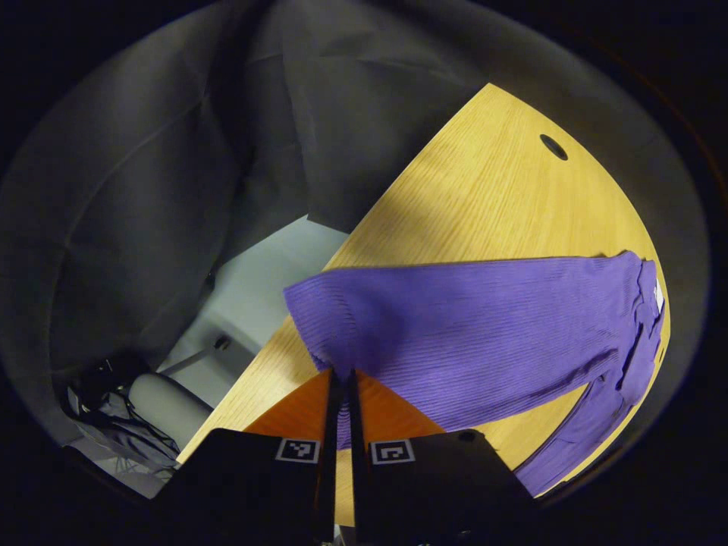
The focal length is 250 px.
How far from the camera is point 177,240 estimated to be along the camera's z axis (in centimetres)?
40.6

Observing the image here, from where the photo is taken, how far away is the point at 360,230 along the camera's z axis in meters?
0.17

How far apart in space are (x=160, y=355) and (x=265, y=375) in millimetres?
797

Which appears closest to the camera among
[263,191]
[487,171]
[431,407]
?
[431,407]

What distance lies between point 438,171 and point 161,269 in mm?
562

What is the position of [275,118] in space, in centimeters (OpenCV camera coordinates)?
(-20.5, -43.2, 45.1)

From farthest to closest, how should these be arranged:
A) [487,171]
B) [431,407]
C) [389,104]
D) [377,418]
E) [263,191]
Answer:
[263,191] → [389,104] → [487,171] → [431,407] → [377,418]

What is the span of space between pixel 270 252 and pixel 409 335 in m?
0.69

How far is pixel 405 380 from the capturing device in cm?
14.8

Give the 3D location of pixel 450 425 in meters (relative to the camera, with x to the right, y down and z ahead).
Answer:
(0.067, 0.127, 0.138)

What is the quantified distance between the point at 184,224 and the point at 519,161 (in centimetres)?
59.7

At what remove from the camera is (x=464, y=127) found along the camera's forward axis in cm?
21.1

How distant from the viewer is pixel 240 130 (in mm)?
409

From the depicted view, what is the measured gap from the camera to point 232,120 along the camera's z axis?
0.36 m

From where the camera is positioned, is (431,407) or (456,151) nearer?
(431,407)

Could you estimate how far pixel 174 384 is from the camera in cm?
33.0

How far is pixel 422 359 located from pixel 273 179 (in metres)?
0.67

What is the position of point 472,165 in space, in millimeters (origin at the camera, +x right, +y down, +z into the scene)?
(107, -117, 197)

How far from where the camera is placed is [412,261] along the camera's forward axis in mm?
171

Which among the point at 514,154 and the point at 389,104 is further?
the point at 389,104

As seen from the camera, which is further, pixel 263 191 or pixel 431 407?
pixel 263 191

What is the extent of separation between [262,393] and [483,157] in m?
0.31

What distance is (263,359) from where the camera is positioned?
0.479ft
